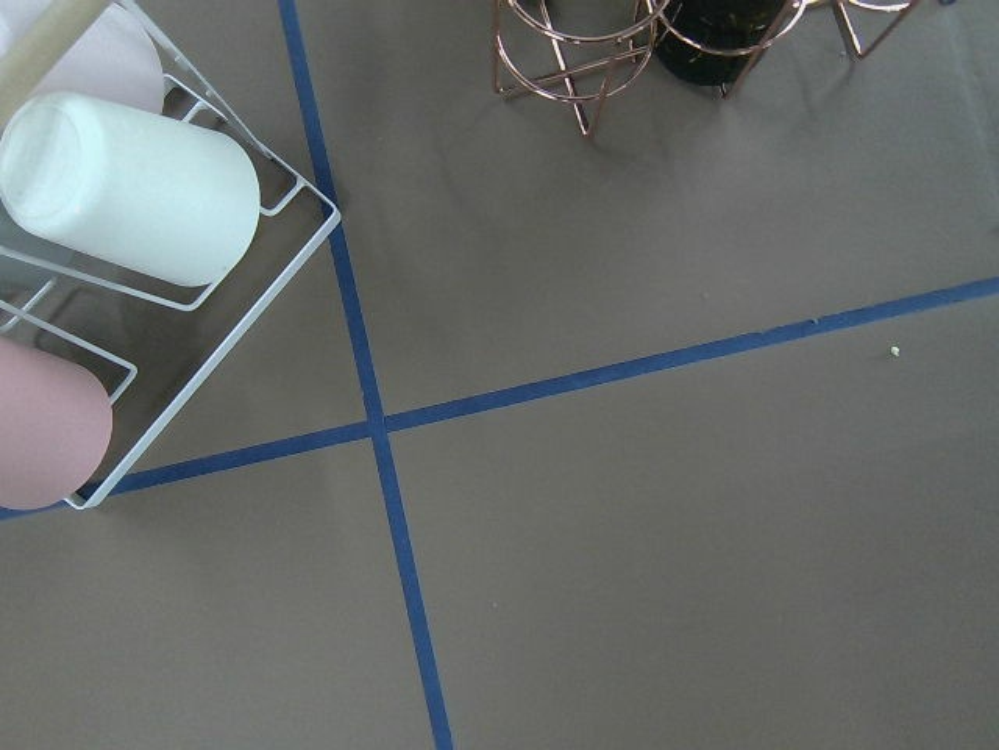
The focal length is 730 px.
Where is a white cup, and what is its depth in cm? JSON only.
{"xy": [150, 194], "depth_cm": 29.1}
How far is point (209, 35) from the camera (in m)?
0.440
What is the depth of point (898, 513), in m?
0.425
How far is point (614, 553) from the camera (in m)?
0.422
